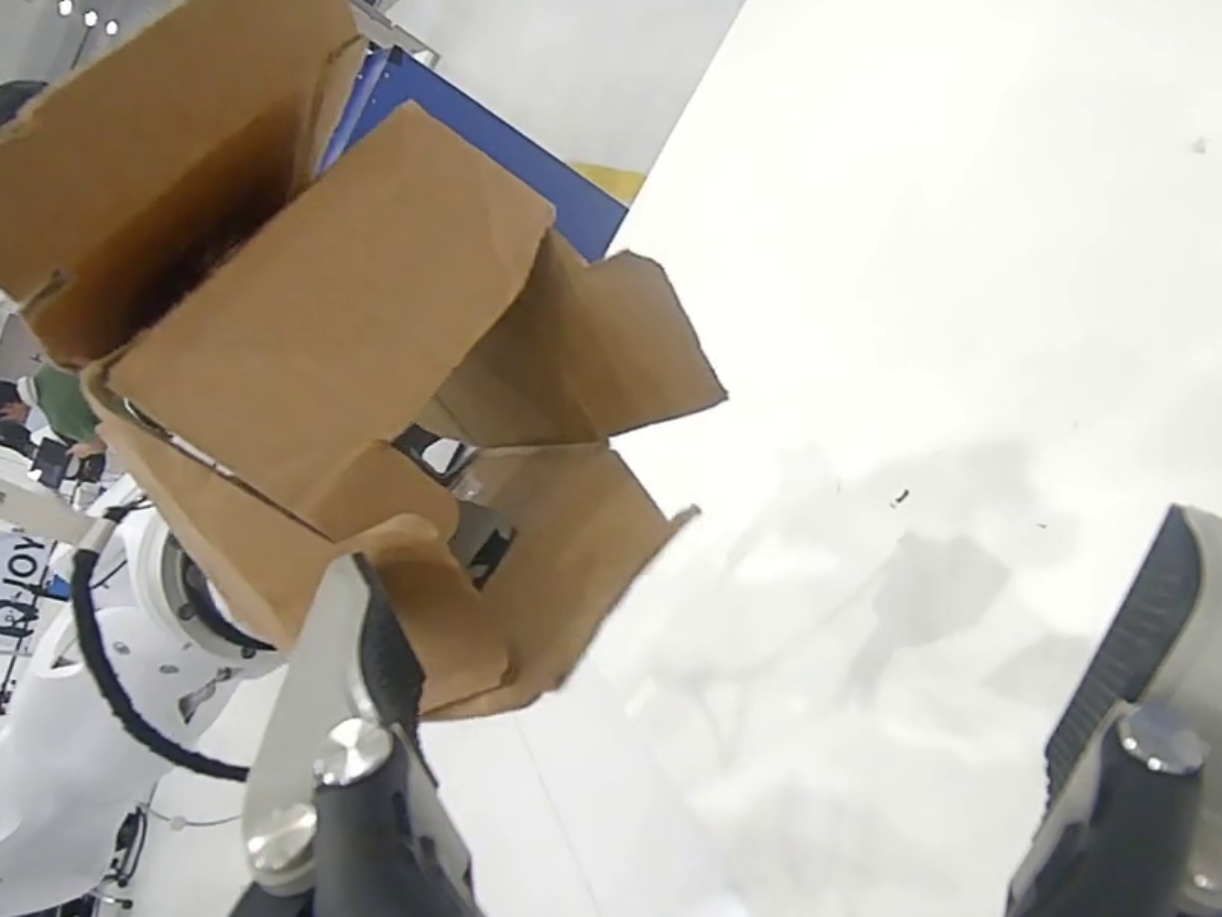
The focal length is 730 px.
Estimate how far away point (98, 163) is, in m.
0.107
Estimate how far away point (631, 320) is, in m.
0.159
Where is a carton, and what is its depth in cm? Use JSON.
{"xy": [253, 318], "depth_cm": 12.7}
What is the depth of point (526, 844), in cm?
168.0
